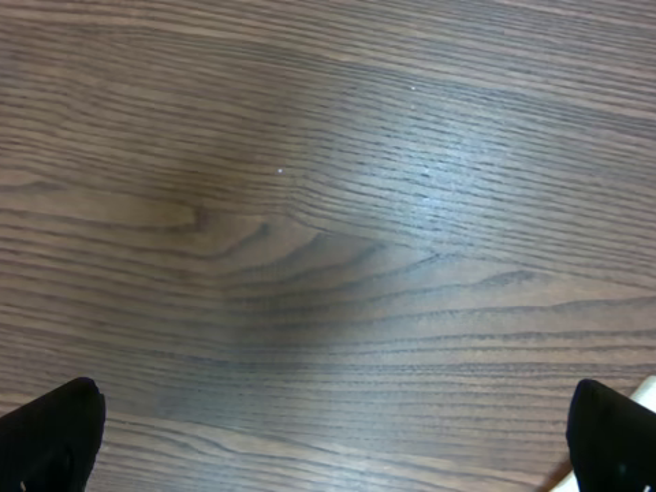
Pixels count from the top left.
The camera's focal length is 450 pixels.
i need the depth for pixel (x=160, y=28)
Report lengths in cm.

Roughly 22.4 cm.

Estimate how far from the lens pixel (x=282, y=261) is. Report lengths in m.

Roughly 0.241 m.

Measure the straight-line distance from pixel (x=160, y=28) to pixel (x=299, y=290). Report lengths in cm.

Roughly 15.3 cm.

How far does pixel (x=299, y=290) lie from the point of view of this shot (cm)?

Roughly 24.3 cm.

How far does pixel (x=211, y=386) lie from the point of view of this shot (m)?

Roughly 0.250 m.

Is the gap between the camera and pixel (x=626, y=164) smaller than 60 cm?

Yes.

